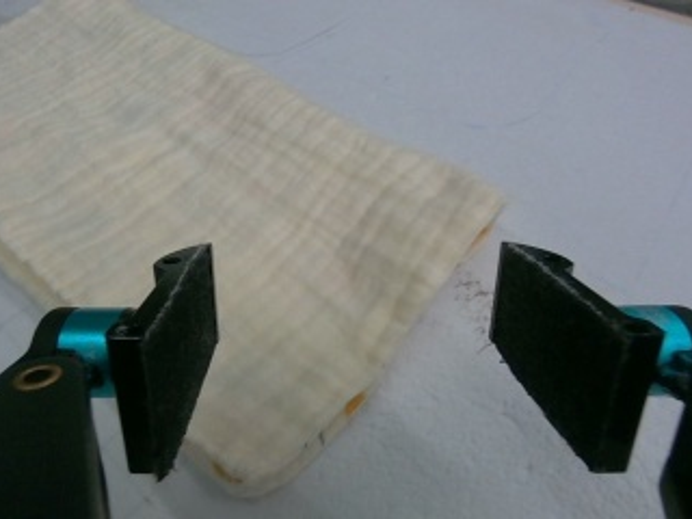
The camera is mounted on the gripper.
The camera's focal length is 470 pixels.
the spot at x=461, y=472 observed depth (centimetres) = 13.1
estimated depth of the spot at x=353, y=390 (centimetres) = 14.1
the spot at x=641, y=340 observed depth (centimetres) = 7.0
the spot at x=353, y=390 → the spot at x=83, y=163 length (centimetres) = 15.4
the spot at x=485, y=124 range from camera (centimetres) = 23.6
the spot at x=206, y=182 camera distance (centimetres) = 19.5
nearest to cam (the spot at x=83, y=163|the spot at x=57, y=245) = spot at x=57, y=245
